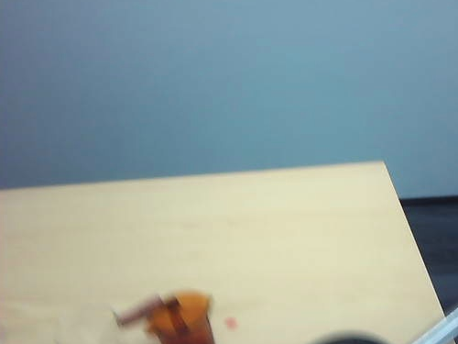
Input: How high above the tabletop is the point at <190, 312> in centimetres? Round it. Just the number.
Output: 6
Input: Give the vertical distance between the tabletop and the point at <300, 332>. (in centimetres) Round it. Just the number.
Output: 0
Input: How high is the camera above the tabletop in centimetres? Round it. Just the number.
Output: 34
